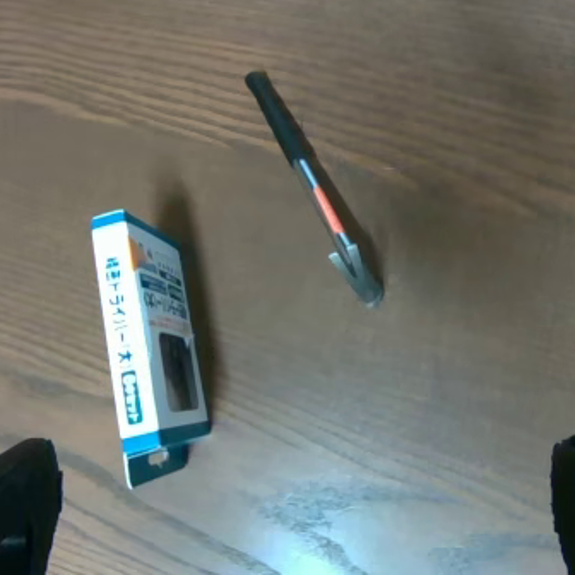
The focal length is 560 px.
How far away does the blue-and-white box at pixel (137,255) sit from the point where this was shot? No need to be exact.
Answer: Maybe 31 centimeters.
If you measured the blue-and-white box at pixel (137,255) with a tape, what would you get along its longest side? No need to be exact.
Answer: 15 centimeters, roughly.
